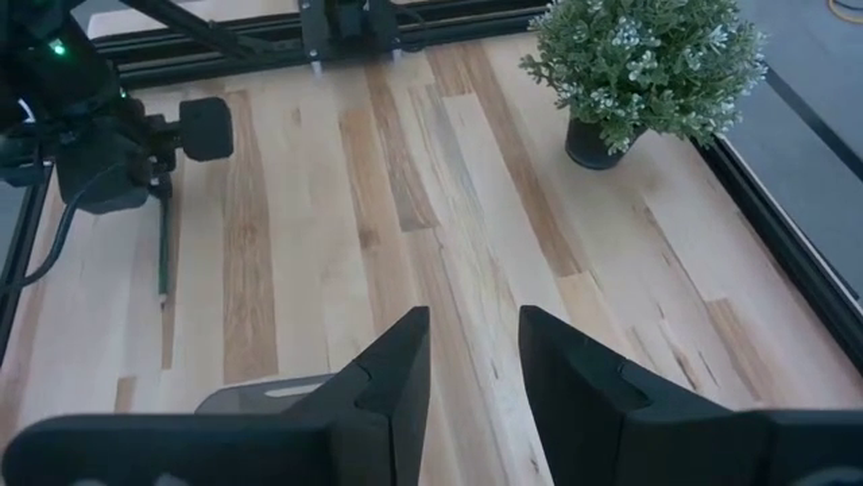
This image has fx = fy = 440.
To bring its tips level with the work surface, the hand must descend 27.6 cm.
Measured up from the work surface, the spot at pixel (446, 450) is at 0.0 cm.
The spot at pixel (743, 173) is 1.5 cm above the work surface.
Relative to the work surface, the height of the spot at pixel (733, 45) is 17.4 cm.
